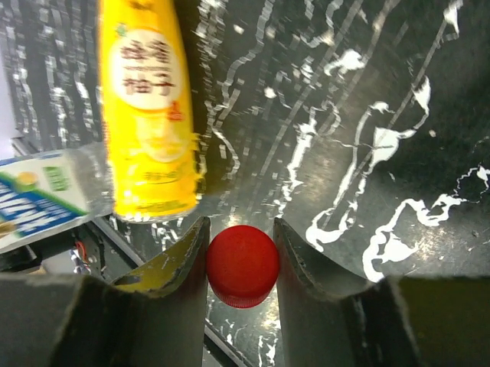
in the photo, which way should the gripper shift sideways to get out of the way of the yellow juice bottle? right
Robot gripper question: is the red cap @ (242, 258) more than 7 centimetres from the fingertips in a straight line? no
As the frame is displayed, does the yellow juice bottle sit down or up from the red cap @ (242, 258)? up
Would the gripper's fingertips be past the yellow juice bottle after a 6 centimetres push forward? no
